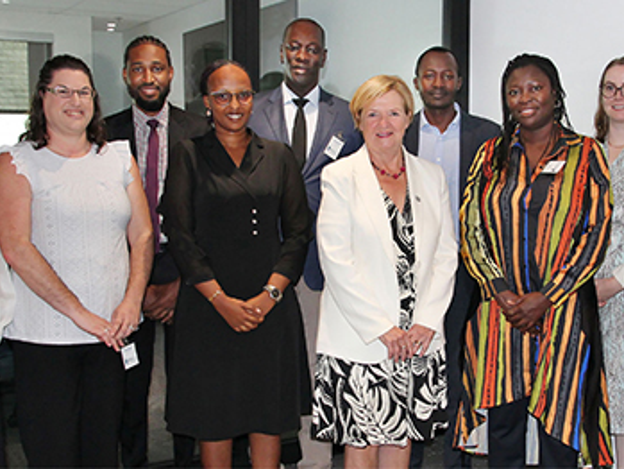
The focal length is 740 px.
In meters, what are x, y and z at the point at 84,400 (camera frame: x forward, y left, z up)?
(2.90, 0.85, -0.63)

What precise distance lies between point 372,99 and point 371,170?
0.90 ft

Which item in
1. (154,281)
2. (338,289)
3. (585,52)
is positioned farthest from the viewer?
(585,52)

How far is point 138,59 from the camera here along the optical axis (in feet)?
11.0

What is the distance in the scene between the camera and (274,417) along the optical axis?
9.69 ft

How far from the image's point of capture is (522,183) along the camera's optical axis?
276 cm

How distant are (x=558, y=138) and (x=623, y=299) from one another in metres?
0.73

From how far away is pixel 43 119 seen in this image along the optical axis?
2.92 meters

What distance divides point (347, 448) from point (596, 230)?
4.17 feet

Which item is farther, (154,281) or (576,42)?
(576,42)

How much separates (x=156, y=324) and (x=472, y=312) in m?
1.47

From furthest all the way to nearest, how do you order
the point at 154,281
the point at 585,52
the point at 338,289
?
the point at 585,52 → the point at 154,281 → the point at 338,289

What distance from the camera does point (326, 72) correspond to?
14.7 ft

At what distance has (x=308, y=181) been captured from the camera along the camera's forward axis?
132 inches

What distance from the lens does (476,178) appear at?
292 cm

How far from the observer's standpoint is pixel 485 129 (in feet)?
11.0

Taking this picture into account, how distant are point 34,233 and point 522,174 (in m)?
1.85

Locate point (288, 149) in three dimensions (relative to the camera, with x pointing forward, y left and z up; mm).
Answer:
(3055, 92, 349)

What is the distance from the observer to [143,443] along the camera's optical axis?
11.9 feet

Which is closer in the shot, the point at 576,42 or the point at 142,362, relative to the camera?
the point at 142,362

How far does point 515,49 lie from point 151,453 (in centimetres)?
314

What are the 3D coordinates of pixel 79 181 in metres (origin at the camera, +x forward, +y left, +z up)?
(2.86, 0.86, 0.20)
